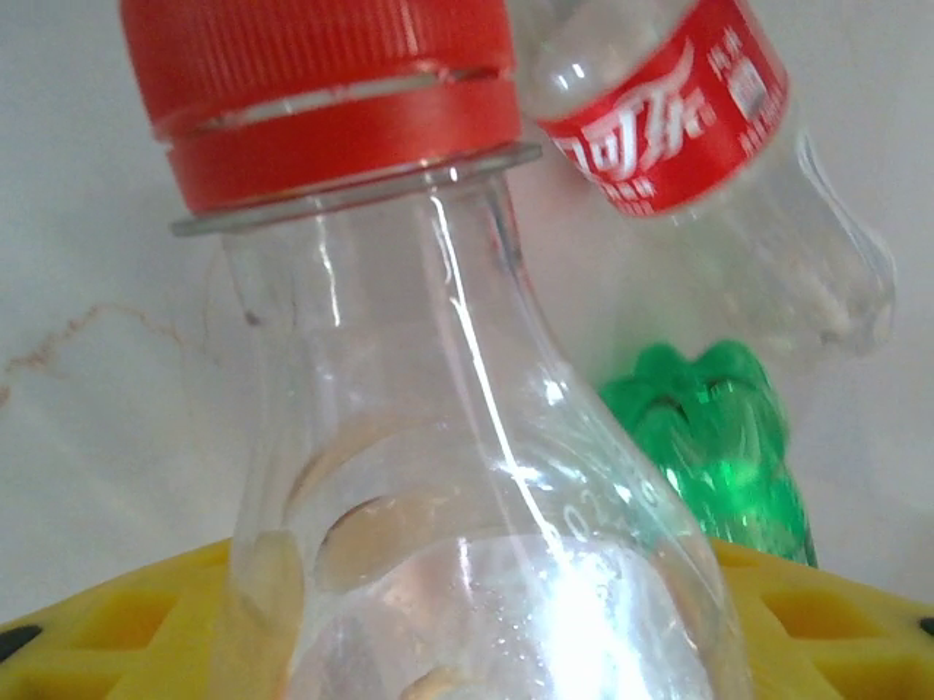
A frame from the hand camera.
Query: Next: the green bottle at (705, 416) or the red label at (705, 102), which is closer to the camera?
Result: The red label.
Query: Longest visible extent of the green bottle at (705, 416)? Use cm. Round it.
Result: 9 centimeters.
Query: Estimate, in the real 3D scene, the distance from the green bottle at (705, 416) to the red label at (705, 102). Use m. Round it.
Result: 0.09 meters.
